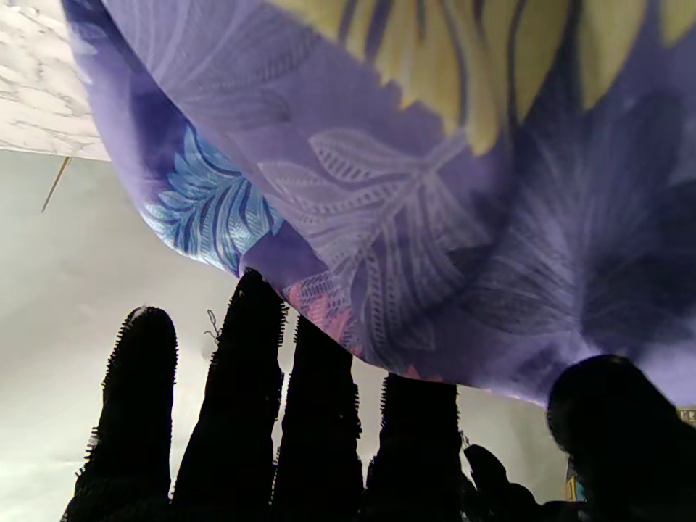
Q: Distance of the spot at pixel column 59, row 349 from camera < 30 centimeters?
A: nope
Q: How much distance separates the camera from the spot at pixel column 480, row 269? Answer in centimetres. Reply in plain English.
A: The scene depth at the spot at pixel column 480, row 269 is 7.8 centimeters.
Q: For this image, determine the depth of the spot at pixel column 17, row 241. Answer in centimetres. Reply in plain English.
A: The spot at pixel column 17, row 241 has a depth from the camera of 47.1 centimeters.
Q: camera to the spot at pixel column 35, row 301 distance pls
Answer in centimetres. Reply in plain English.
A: The spot at pixel column 35, row 301 sits 47.7 centimeters from the camera.
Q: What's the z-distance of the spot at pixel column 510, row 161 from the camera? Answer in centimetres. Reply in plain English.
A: From the look of it, the spot at pixel column 510, row 161 is 7.1 centimeters from the camera.
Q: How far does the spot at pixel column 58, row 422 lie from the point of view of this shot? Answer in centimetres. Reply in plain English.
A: The estimated depth of the spot at pixel column 58, row 422 from the camera is 49.1 centimeters.
